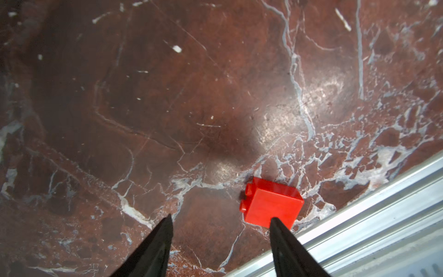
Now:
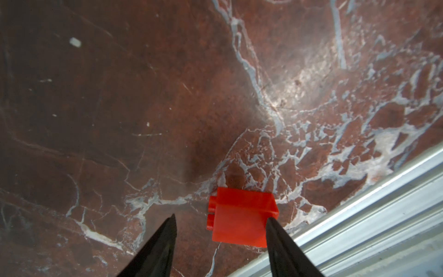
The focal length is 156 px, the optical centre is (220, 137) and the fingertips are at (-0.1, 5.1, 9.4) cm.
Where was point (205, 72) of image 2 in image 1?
[266, 86]
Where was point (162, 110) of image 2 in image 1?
[226, 108]
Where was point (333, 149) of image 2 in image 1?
[347, 157]
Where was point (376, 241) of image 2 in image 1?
[372, 241]
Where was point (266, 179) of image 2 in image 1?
[293, 175]
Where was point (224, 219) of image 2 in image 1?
[259, 203]
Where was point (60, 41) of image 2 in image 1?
[166, 46]
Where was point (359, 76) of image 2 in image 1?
[371, 106]
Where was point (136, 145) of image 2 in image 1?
[197, 132]
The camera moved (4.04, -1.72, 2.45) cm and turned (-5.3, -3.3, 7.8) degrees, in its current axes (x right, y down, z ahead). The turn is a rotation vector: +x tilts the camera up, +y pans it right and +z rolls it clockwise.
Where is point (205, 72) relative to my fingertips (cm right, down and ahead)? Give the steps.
Match in image 1: (266, 86)
Lens distortion: small
Corrected for the turn = (266, 86) rotated by (5.3, 3.3, -7.8) degrees = (269, 62)
Parallax in x = 269 - 205 = 64 px
Pixels from centre = 269 - 220 = 49 px
Depth = (focal length * move right - pixels from centre * move ahead) / parallax = (156 * 4.04 - 49 * 2.45) / 64 = (630.24 - 120.05) / 64 = 510.19 / 64 = 8.0 cm
Right of the camera ≈ -0.8 cm
Down from the camera ≈ -3.1 cm
From the fingertips = (right, down, depth) - fingertips = (-0.8, -3.1, 8.0) - (-0.1, 5.1, 9.4) = (-0.7, -8.2, -1.4) cm
Between the fingers? no
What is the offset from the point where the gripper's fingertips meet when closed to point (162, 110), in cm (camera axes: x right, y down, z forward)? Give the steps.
Match in image 1: (226, 108)
Lens distortion: small
Corrected for the turn = (226, 108) rotated by (5.3, 3.3, -7.8) degrees = (230, 92)
Parallax in x = 230 - 162 = 68 px
Pixels from centre = 230 - 220 = 10 px
Depth = (focal length * move right - pixels from centre * move ahead) / parallax = (156 * 4.04 - 10 * 2.45) / 68 = (630.24 - 24.5) / 68 = 605.74 / 68 = 8.9 cm
Right of the camera = (x - centre x) * depth / focal length = (162 - 220) * 8.9 / 156 = -3.3 cm
Down from the camera = (y - centre y) * depth / focal length = (110 - 137) * 8.9 / 156 = -1.5 cm
From the fingertips = (right, down, depth) - fingertips = (-3.3, -1.5, 8.9) - (-0.1, 5.1, 9.4) = (-3.2, -6.6, -0.5) cm
Between the fingers? no
